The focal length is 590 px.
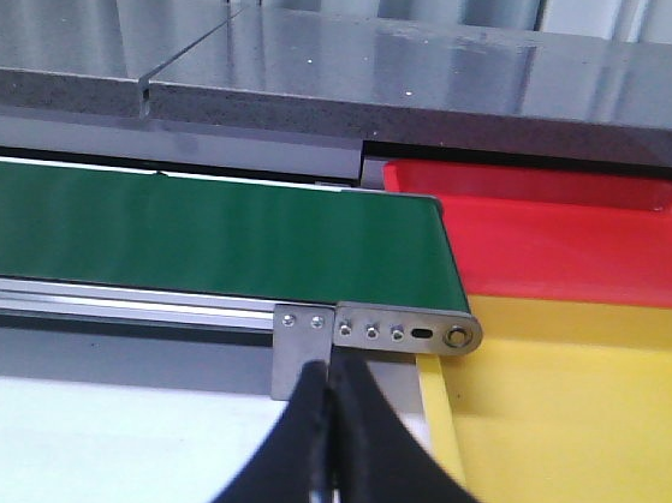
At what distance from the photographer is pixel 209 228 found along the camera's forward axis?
38.6 cm

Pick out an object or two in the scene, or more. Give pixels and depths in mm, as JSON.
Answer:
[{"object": "red tray", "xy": [548, 239], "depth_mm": 553}]

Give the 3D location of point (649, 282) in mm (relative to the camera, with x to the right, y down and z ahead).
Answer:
(263, 26, 497)

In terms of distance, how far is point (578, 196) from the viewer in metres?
0.613

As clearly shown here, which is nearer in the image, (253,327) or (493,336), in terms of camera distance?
(253,327)

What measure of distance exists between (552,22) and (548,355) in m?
0.933

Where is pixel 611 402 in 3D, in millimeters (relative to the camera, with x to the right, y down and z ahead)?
(169, 93, 366)

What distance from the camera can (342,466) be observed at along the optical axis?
9.3 cm

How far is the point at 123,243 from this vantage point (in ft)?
1.190

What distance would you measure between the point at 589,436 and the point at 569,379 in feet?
0.156

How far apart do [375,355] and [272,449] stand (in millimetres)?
305

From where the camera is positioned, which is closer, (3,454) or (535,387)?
(3,454)

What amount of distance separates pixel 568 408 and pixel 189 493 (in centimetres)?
22.3

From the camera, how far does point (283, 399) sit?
13.94 inches

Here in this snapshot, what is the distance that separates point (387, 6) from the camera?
1196 millimetres

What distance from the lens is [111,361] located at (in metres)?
0.374

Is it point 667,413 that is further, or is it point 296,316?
point 667,413

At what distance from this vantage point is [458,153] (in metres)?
0.612
